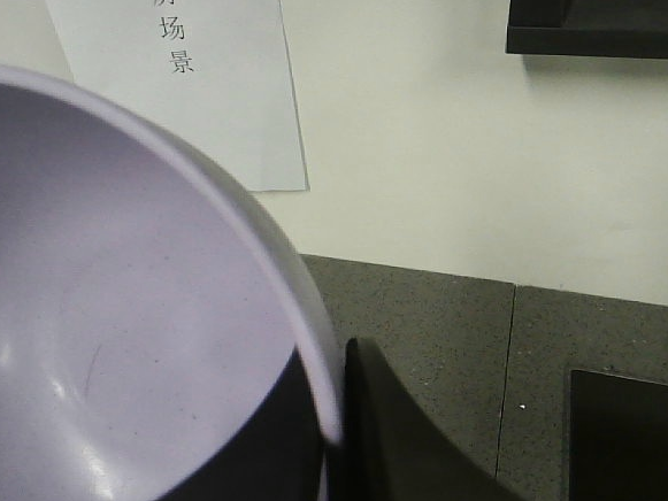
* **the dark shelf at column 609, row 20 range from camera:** 37.5 centimetres.
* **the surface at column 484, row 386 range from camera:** 55.8 centimetres.
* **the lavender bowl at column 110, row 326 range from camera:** 15.5 centimetres.
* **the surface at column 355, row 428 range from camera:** 9.0 centimetres.
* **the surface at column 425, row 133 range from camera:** 54.4 centimetres.
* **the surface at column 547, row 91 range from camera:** 47.8 centimetres.
